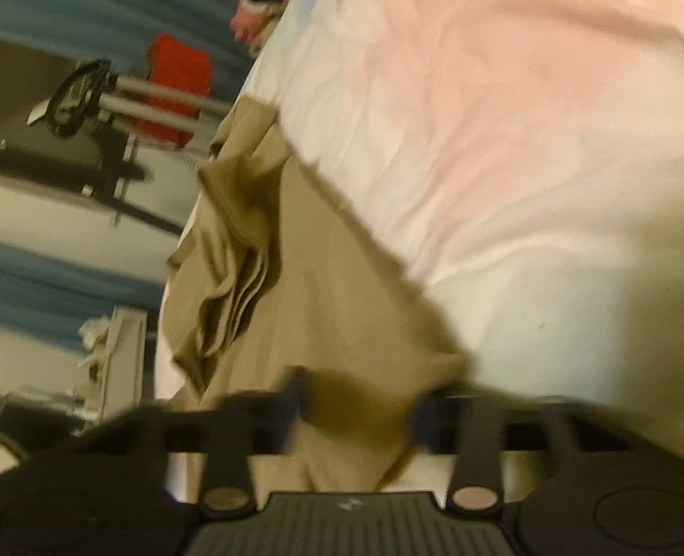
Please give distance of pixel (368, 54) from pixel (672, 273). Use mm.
218 millimeters
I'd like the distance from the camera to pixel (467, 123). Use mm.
144 millimeters
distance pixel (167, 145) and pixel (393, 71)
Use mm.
1058 millimeters
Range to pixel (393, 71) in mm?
203 millimeters
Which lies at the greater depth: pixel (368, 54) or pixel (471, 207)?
pixel (368, 54)
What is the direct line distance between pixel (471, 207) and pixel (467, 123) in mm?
35 millimeters
